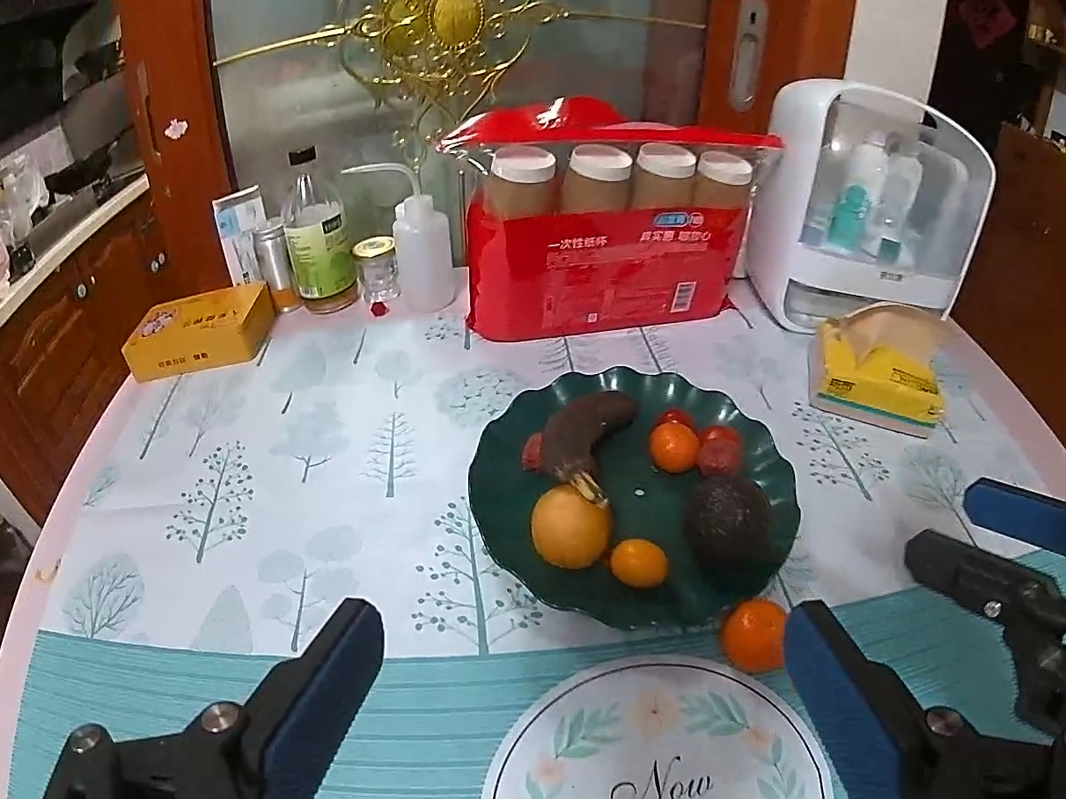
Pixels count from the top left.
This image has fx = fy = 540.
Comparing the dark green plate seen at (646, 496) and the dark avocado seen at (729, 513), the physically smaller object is the dark avocado.
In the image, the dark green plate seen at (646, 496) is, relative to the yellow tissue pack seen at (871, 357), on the left.
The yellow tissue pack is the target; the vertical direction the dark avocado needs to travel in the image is up.
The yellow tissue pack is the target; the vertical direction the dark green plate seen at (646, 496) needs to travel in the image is up.
